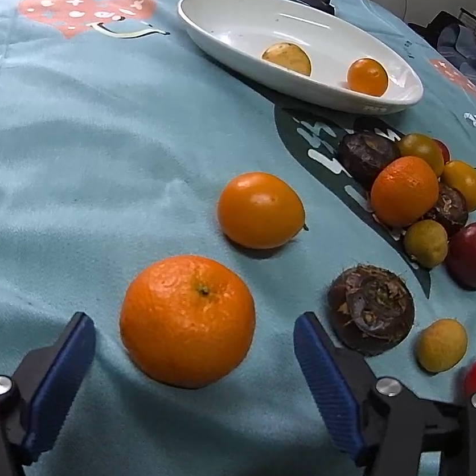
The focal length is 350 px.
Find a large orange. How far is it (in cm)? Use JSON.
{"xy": [188, 320], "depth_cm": 10.0}
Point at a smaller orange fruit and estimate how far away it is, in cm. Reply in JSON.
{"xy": [260, 210], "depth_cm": 14.5}
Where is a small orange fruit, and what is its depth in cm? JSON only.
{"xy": [367, 76], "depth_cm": 25.1}
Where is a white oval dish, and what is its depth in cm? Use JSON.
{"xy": [233, 29], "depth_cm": 32.8}
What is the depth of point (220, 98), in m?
0.237
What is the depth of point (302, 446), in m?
0.102
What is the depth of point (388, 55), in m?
0.327
